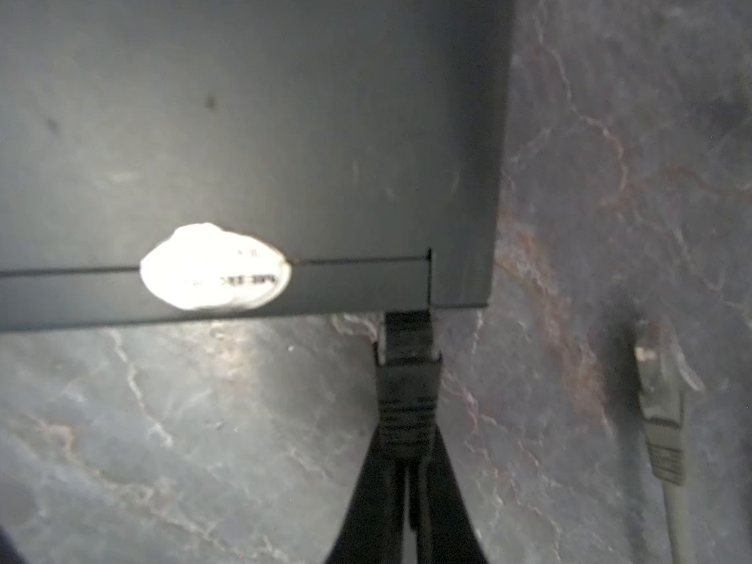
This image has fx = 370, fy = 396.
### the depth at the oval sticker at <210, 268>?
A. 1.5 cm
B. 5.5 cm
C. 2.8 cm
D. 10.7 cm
B

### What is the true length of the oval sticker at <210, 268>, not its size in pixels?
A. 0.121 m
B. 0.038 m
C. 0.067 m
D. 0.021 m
D

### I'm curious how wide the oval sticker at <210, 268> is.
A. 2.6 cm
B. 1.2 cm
B

